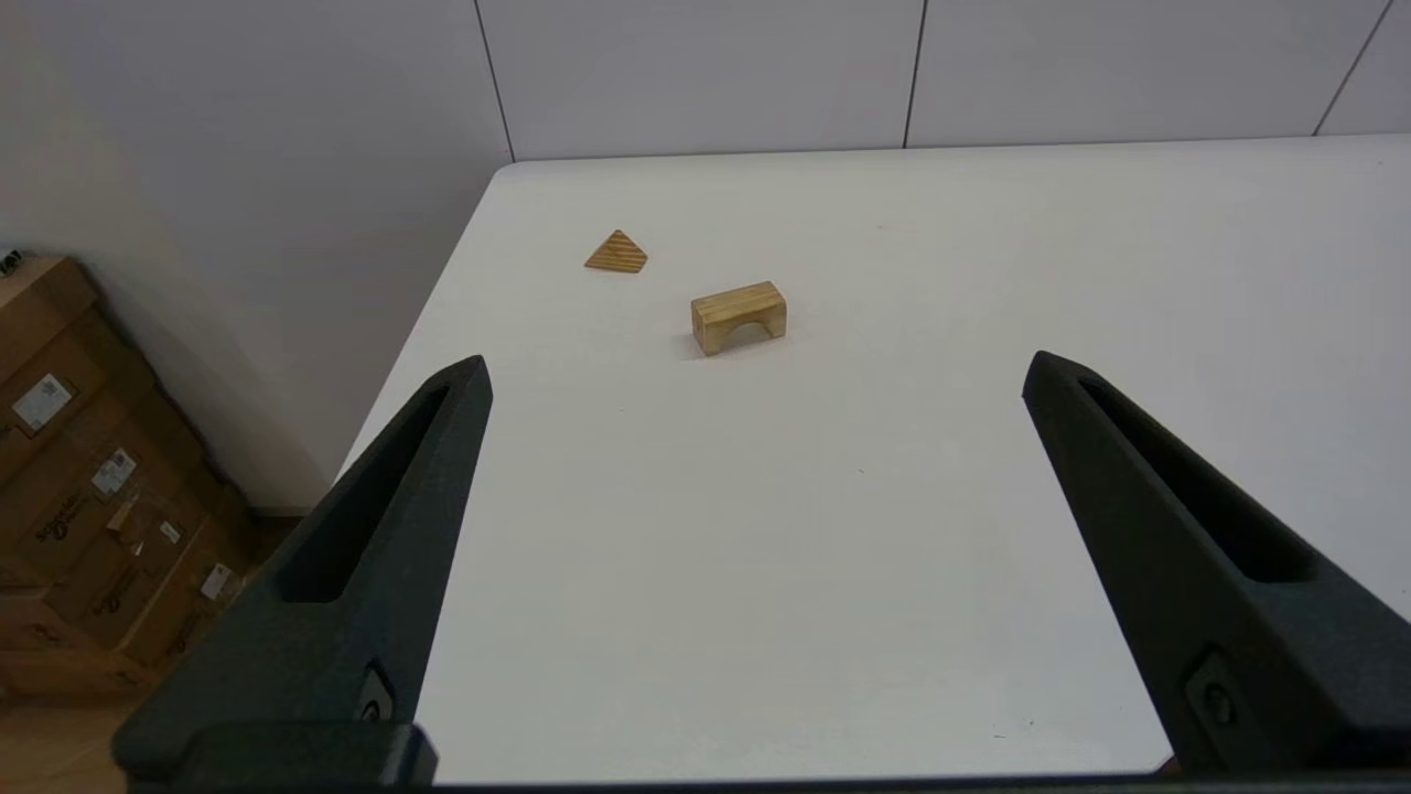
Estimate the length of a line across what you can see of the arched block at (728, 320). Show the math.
True span: about 6.5 cm
Endpoints: (693, 330), (786, 306)
Span in the image = sqrt((786 - 693)^2 + (330 - 306)^2) = 96 px
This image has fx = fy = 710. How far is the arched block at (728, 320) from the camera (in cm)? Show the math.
Distance from the camera = focal length * true span / span in the image = 710 * 6.5 / 96 = 48.1 cm
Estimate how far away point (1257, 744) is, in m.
0.072
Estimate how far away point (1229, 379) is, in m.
0.457
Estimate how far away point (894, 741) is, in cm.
30.4
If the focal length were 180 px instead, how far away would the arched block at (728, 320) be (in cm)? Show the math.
Distance from the camera = focal length * true span / span in the image = 180 * 6.5 / 96 = 12.2 cm
